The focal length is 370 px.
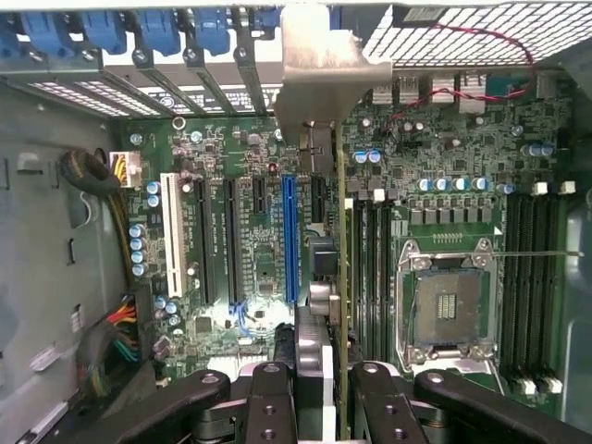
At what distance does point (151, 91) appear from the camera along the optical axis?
184 mm

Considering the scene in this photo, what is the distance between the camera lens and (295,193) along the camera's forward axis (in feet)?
0.847

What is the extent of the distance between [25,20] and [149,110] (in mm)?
100

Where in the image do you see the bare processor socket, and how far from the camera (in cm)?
[453, 310], 27.3 cm

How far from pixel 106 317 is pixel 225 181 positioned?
0.372 ft

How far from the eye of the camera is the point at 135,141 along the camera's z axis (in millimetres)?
252

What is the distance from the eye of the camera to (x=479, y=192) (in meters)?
0.263

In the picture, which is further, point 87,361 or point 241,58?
point 87,361

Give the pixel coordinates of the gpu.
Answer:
[341, 241]

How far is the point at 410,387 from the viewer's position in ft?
0.335

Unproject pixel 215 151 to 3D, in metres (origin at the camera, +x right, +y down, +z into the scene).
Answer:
(-0.056, -0.053, 0.256)

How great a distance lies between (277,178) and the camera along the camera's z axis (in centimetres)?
25.9

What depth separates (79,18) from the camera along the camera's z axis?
0.441 feet

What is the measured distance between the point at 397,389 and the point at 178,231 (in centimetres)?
19.5

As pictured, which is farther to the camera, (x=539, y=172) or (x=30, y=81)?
(x=539, y=172)

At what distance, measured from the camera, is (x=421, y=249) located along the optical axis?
0.267 metres

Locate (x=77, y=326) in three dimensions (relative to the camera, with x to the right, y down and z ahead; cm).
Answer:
(-12.5, 5.7, 20.7)

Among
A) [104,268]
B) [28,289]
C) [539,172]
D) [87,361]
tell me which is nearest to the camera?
[28,289]

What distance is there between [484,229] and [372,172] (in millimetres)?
94
